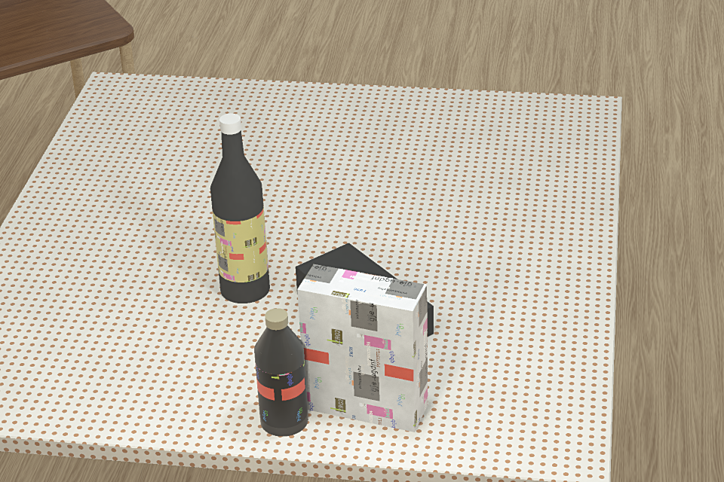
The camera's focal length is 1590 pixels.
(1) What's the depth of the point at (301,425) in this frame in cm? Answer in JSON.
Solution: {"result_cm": 215}
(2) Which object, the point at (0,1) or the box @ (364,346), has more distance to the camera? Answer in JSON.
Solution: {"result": "point at (0,1)"}
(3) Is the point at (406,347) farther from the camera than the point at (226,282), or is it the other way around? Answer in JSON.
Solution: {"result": "point at (226,282)"}
